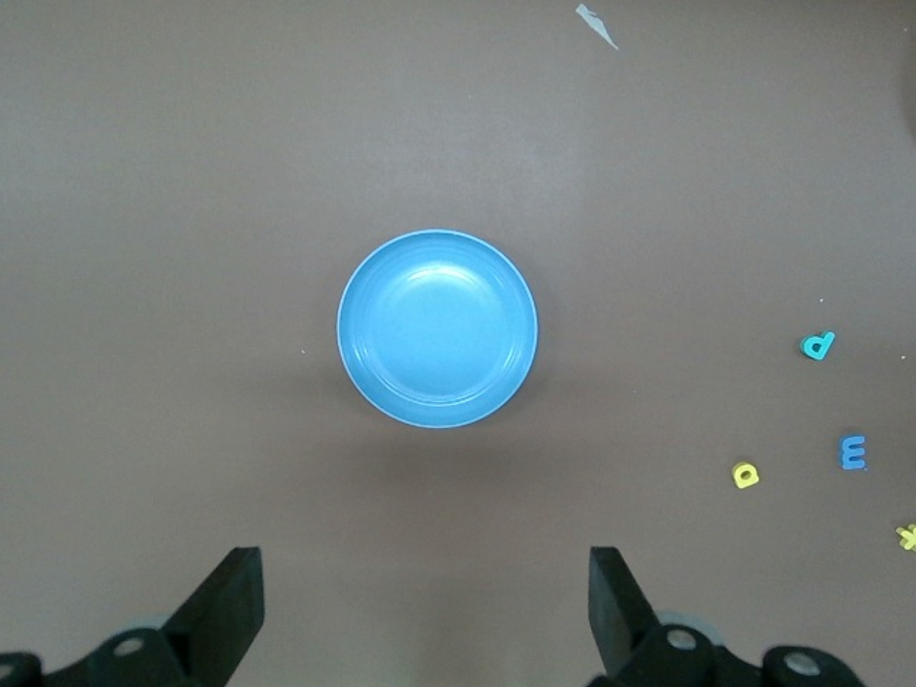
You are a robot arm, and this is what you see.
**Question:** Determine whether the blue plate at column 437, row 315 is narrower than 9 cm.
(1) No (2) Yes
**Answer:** 1

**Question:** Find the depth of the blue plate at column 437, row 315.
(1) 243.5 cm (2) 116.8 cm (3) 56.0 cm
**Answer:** 3

